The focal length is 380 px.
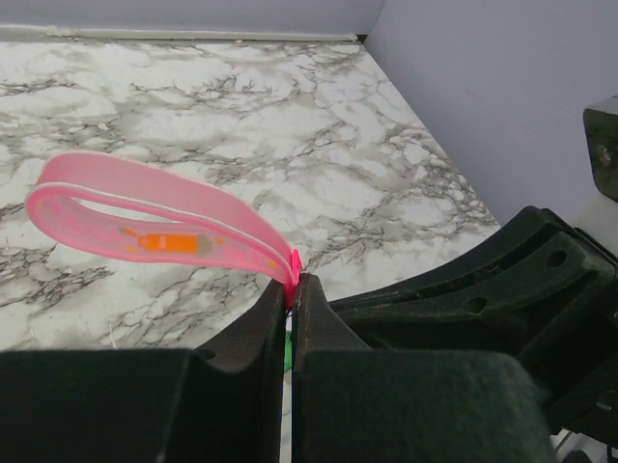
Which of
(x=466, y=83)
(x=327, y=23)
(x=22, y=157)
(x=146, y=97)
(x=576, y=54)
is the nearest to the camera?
(x=22, y=157)

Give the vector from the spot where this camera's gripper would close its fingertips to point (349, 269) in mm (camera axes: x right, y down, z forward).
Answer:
(52, 22, 312)

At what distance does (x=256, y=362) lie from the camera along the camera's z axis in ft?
0.209

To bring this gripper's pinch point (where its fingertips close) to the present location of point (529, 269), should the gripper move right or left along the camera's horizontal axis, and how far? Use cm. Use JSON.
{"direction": "right", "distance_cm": 9.0}

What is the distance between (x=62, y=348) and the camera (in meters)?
0.312

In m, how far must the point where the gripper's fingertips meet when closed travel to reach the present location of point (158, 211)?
0.063

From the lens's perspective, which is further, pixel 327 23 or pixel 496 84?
pixel 327 23

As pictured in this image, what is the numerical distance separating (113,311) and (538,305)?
1.096 ft

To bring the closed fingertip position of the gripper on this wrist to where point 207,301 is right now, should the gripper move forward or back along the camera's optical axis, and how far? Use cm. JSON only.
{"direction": "forward", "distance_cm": 22.8}

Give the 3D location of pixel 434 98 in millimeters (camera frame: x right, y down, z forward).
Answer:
(228, -258, 706)

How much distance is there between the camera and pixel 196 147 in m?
0.469

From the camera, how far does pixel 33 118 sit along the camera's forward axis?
1.336ft

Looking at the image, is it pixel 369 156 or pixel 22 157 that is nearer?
pixel 22 157

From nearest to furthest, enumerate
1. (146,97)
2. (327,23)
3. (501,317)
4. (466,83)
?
(501,317) < (146,97) < (466,83) < (327,23)

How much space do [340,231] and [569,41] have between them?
0.415m

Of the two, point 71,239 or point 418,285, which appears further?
point 418,285

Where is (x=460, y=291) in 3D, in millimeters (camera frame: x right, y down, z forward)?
(61, 23, 156)

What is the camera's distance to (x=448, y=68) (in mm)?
668

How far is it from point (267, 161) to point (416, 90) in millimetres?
395

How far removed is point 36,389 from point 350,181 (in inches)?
20.56

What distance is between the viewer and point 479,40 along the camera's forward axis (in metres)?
0.614

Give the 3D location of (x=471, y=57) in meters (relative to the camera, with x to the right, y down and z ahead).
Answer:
(0.267, -0.302, 0.631)

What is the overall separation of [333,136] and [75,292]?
15.67 inches

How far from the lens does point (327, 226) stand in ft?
1.586

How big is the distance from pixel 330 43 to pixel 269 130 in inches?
11.87

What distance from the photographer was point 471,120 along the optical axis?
65.8 cm

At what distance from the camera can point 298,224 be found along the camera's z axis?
467 millimetres
